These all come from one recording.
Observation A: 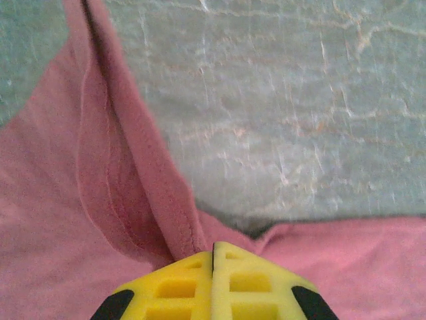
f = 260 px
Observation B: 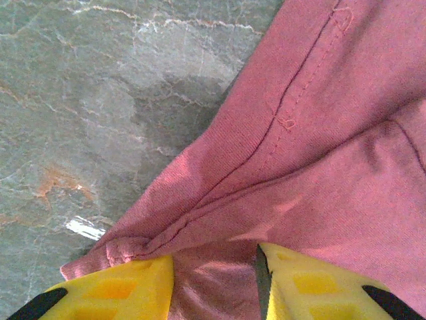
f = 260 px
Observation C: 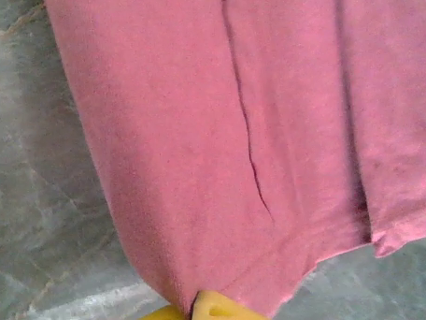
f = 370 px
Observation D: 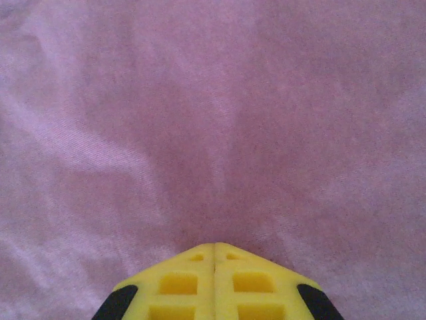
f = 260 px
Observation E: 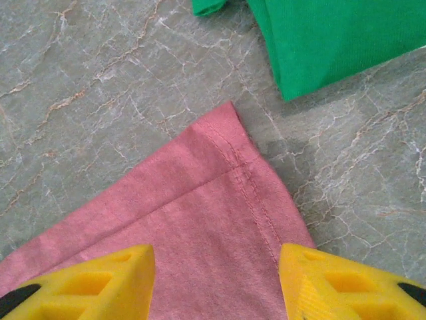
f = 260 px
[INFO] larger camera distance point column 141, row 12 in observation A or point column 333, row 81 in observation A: Point column 333, row 81 in observation A
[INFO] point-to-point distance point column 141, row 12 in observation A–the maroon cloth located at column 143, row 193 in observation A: 12.3 centimeters
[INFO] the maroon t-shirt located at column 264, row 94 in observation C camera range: 17.4 centimeters
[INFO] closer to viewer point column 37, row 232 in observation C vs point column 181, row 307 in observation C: Point column 181, row 307 in observation C
